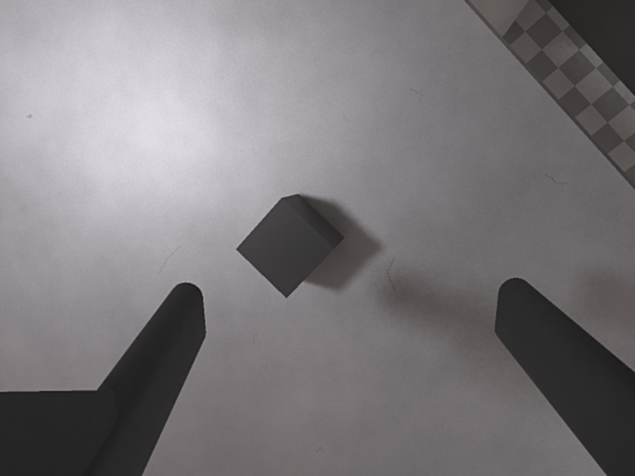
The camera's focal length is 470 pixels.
From where the camera is, is the spot at pixel (165, 457) the more distant one compared to the spot at pixel (541, 457)? (Y/N)
Y.
So how far is the spot at pixel (358, 72) from the cube at (290, 243) in millimetres? Digits only.
78
depth of the cube at (290, 243)
In millimetres, please. Digits only.
183
Who's closer to the camera, the spot at pixel (238, 421) or the spot at pixel (622, 100)?
spot at pixel (238, 421)
Range to the spot at pixel (526, 219) in millimetres? Digits only.
191
The spot at pixel (358, 72): less than 100 millimetres from camera? (Y/N)
N.
